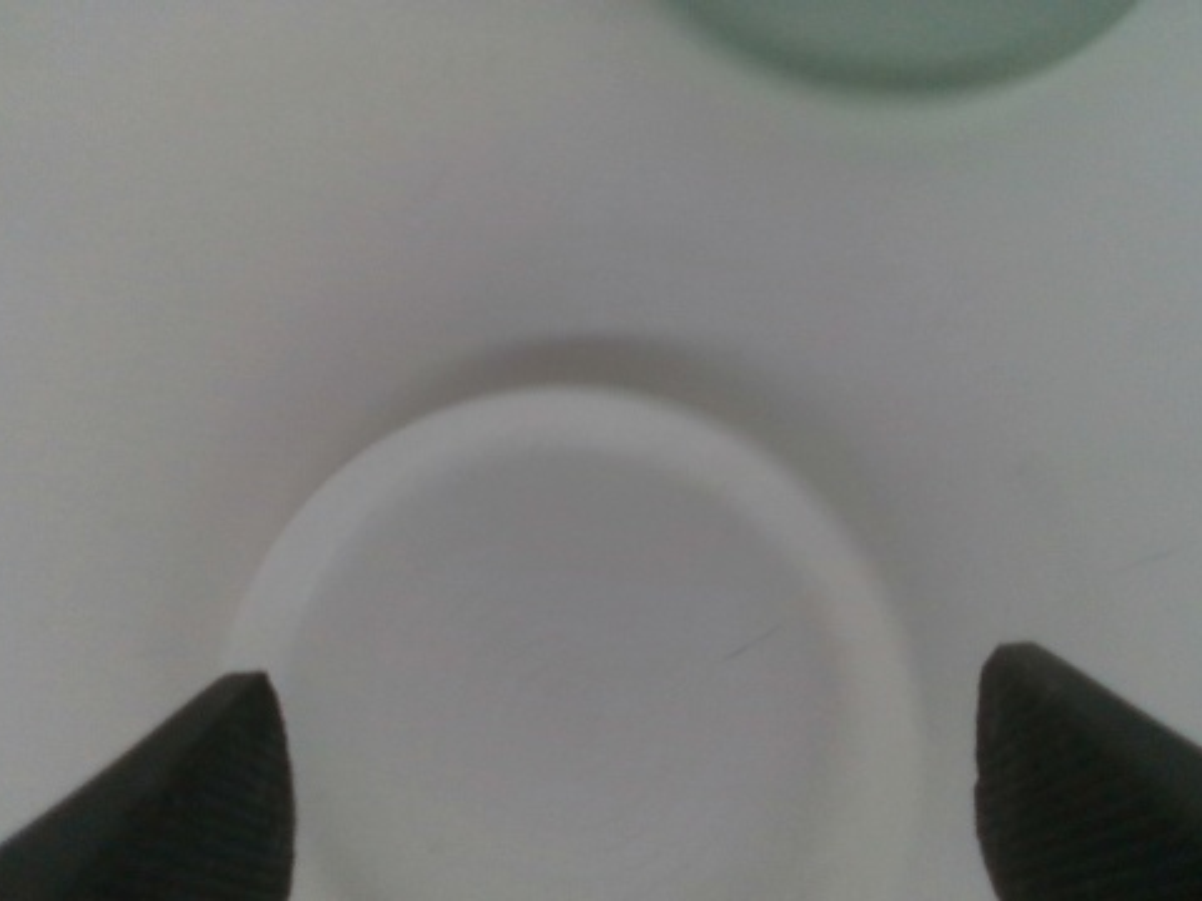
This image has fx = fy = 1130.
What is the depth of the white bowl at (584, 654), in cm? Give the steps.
True span: about 18.6 cm
Opposite edges: (231, 644), (900, 644)
Span in the image = 900 - 231 = 669 px
Distance from the camera = focal length * true span / span in the image = 1130 * 18.6 / 669 = 31.4 cm
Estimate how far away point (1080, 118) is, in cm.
33.7
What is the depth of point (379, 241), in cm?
34.0
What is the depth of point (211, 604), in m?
0.326
